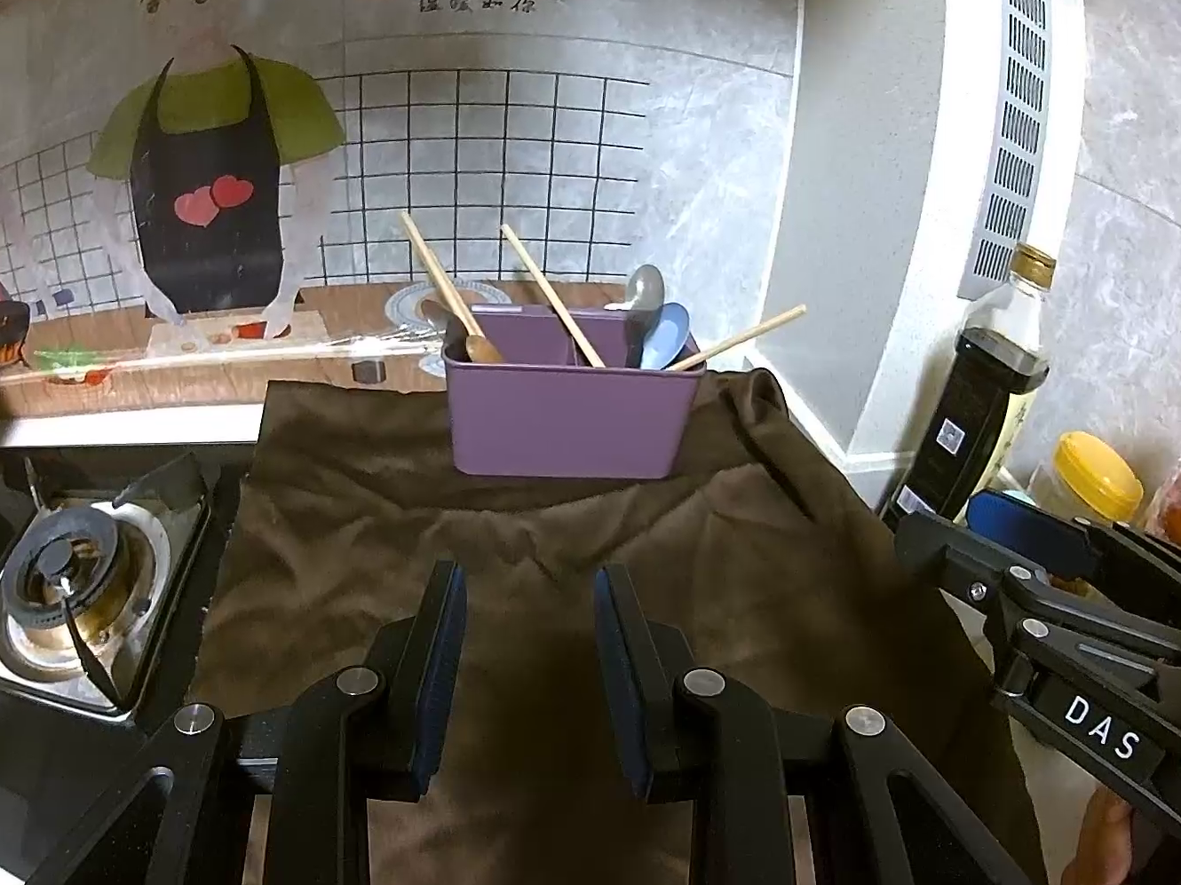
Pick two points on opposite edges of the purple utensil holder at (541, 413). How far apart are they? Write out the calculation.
True span ≈ 17.7 cm
Opposite edges: (447, 388), (693, 395)
Apparent span = √((693 − 447)² + (395 − 388)²) = 246 px
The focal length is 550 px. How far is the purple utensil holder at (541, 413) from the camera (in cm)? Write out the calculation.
Depth = focal length × true span / apparent span = 550 × 17.7 / 246 = 39.6 cm
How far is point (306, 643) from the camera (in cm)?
29.1
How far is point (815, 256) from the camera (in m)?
0.414
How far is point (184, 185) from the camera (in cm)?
39.2
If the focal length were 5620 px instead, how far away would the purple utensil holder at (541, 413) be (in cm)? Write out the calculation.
Depth = focal length × true span / apparent span = 5620 × 17.7 / 246 = 404.4 cm
